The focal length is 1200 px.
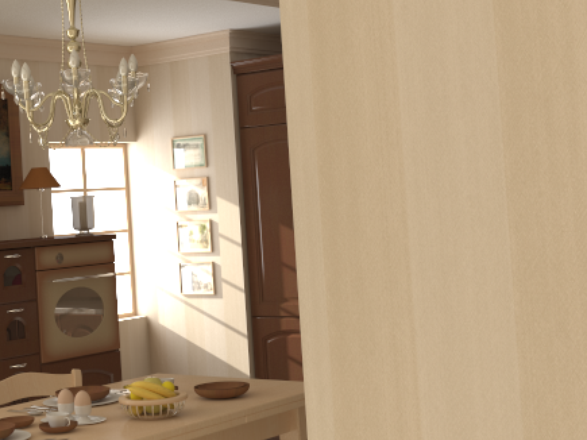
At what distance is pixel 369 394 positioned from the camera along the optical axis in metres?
1.82

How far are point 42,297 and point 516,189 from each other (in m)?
4.77

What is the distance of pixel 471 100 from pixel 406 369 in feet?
1.32

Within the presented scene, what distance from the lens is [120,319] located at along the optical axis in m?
7.41

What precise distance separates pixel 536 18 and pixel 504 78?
92 mm

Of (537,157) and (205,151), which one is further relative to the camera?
(205,151)

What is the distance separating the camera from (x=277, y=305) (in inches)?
275

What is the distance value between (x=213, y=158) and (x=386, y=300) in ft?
17.8

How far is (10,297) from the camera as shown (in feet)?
19.6

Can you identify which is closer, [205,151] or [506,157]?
[506,157]

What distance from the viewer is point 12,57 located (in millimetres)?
6656

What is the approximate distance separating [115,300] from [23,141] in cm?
106

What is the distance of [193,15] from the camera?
20.9 feet

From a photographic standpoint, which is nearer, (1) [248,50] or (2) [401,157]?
(2) [401,157]

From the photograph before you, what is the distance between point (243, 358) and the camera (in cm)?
710

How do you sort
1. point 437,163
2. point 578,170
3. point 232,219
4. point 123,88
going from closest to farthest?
point 578,170, point 437,163, point 123,88, point 232,219

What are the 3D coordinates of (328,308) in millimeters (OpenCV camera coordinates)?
(52, 135, 1852)

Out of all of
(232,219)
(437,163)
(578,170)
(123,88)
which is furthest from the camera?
(232,219)

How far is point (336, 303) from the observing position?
184 centimetres

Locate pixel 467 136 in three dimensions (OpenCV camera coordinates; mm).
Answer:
(243, -117, 1706)

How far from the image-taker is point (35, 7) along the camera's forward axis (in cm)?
576

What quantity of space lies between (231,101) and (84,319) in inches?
62.7

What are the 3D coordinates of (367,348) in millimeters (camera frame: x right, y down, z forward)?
(109, 192, 1817)
